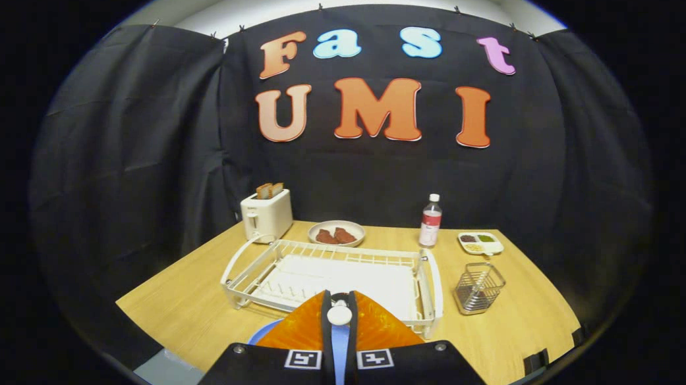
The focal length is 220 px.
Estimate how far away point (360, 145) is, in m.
0.826
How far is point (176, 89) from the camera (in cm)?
61.0
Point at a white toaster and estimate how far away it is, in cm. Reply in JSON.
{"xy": [266, 213], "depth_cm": 62.7}
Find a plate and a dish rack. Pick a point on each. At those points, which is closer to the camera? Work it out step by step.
Plate: pixel (330, 224), depth ≈ 80.1 cm
Dish rack: pixel (298, 269), depth ≈ 52.0 cm
Comparison: 52.0 < 80.1
Closer: dish rack
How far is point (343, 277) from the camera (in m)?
0.491
